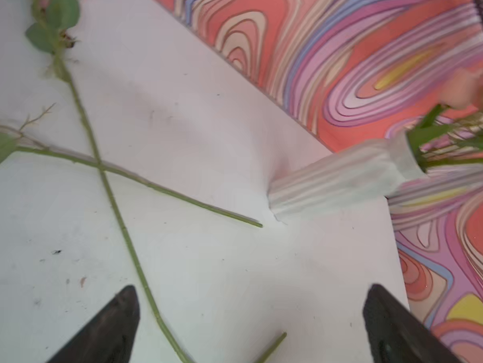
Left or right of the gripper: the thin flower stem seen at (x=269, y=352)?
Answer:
For alignment with the thin flower stem seen at (x=269, y=352), the direction of travel is right.
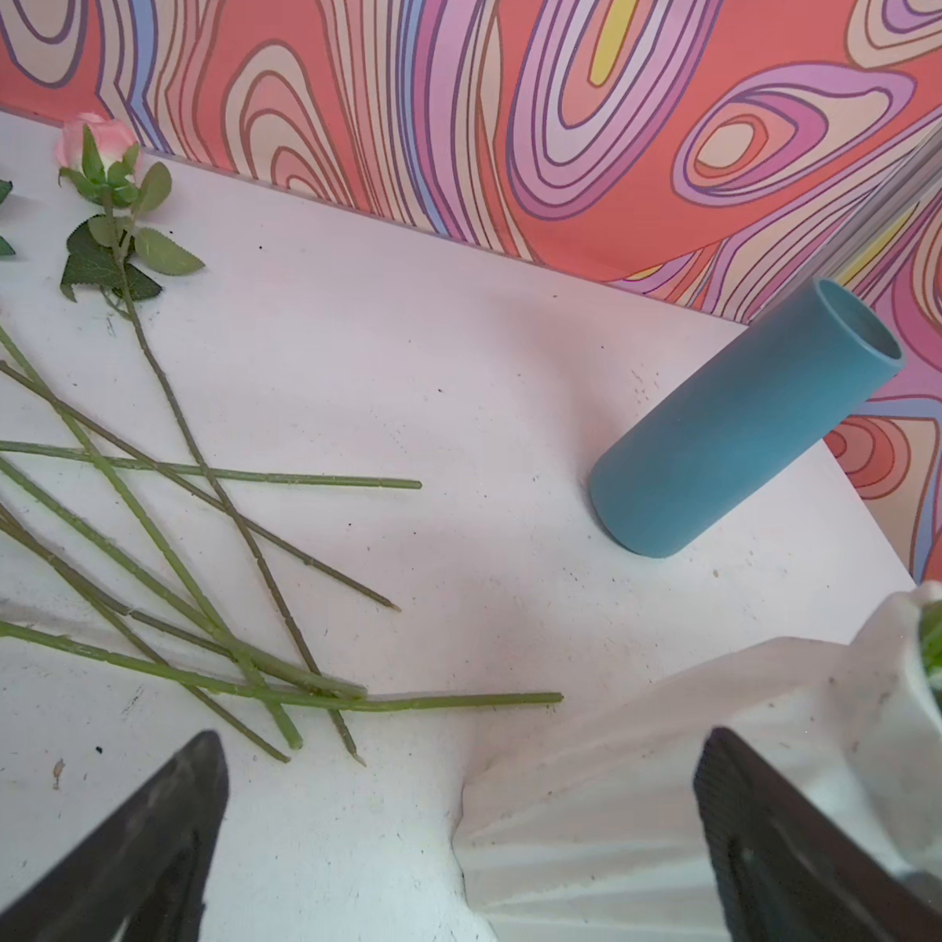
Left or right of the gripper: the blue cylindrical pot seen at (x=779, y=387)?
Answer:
For alignment with the blue cylindrical pot seen at (x=779, y=387), the direction of travel is right.
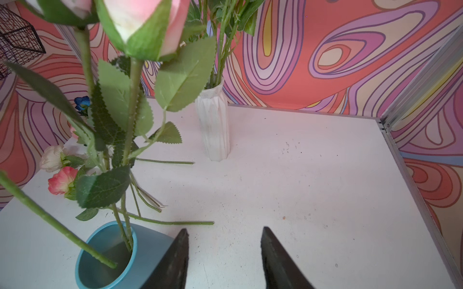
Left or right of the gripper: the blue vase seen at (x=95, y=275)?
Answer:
For alignment with the blue vase seen at (x=95, y=275), the direction of travel is left.
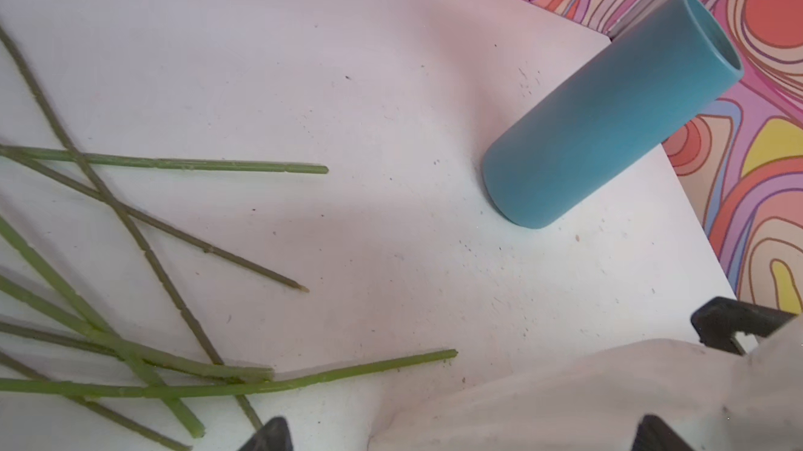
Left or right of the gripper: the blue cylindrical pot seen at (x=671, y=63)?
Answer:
For alignment with the blue cylindrical pot seen at (x=671, y=63), the direction of travel is right.
